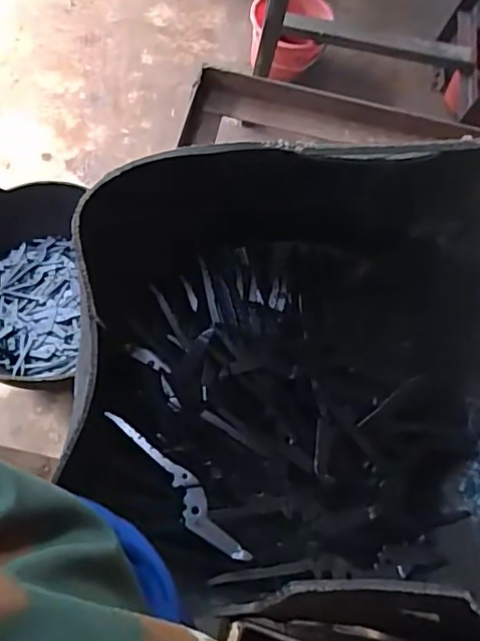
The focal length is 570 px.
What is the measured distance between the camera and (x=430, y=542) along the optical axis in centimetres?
52.0

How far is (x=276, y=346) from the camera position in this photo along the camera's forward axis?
0.505m

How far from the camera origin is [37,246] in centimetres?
117.9

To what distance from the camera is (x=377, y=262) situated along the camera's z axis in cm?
56.5

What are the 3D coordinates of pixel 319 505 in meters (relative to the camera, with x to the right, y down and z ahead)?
(0.056, 0.138, 0.472)

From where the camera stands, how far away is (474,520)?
52.2 cm

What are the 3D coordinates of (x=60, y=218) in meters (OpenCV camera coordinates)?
(-0.399, -0.231, 1.189)

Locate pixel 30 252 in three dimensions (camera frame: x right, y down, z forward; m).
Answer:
(-0.459, -0.153, 1.170)

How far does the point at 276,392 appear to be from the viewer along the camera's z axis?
1.610 ft

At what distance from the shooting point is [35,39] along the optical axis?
1.619 metres

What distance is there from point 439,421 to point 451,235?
6.40 inches

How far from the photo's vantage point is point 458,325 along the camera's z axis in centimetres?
53.6

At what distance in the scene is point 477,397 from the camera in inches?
21.26
